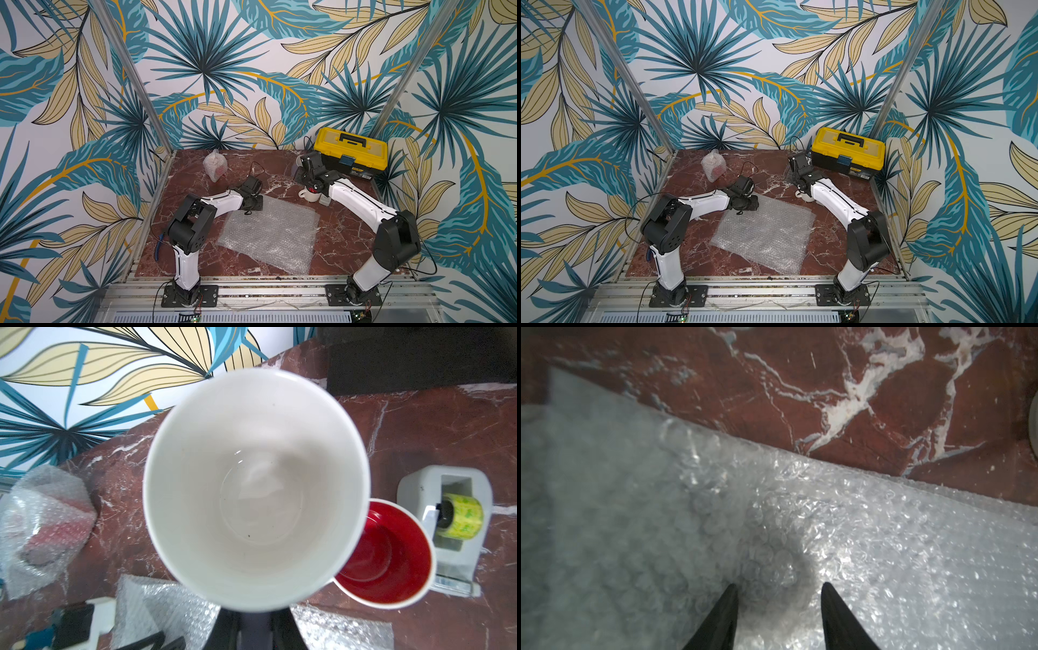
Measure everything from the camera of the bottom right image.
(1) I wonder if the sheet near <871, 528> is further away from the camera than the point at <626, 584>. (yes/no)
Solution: Yes.
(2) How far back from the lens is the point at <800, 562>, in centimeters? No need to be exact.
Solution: 10 cm.
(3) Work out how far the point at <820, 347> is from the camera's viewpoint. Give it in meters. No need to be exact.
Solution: 0.11 m.
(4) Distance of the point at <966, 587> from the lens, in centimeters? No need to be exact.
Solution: 14 cm.
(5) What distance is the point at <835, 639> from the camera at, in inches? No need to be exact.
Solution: 3 in.
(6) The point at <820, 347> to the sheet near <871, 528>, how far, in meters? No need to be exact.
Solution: 0.11 m.
